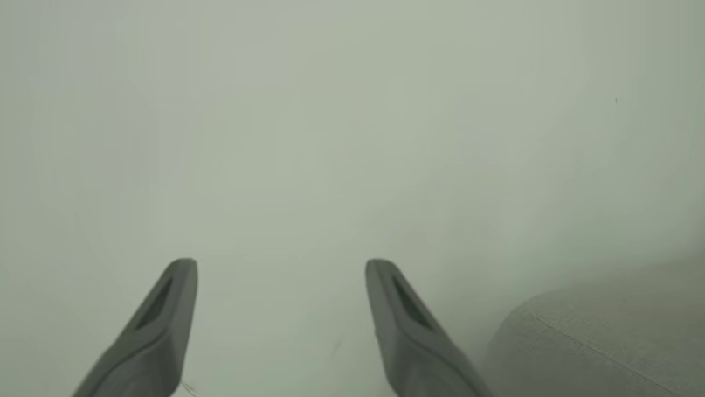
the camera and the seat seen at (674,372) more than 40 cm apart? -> Yes
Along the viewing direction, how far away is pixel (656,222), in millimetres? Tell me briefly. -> Relative to the camera, pixel (656,222) sits at a depth of 1114 mm.
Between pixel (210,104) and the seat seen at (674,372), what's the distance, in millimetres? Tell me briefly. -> The distance from pixel (210,104) to the seat seen at (674,372) is 657 mm.
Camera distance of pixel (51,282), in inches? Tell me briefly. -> Pixel (51,282) lies at roughly 21.4 in from the camera.
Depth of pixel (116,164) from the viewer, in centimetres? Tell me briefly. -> The depth of pixel (116,164) is 56.3 cm.
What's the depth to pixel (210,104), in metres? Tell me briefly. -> Seen from the camera, pixel (210,104) lies at a depth of 0.608 m.
